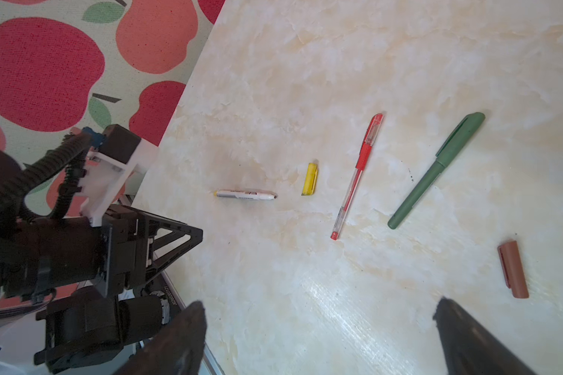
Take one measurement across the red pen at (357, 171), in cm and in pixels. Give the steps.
True size ≈ 15.3 cm
Endpoints: (332, 239), (379, 113)
Apparent size = √((379 − 332)² + (239 − 113)²) = 134 px
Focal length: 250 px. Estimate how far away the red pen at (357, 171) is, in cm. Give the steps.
Distance = focal length × true size / apparent size = 250 × 15.3 / 134 = 28.5 cm
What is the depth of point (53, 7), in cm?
41.2
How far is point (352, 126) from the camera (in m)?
0.325
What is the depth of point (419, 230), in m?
0.262
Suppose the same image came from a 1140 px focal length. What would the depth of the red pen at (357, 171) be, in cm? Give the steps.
Distance = focal length × true size / apparent size = 1140 × 15.3 / 134 = 130.2 cm
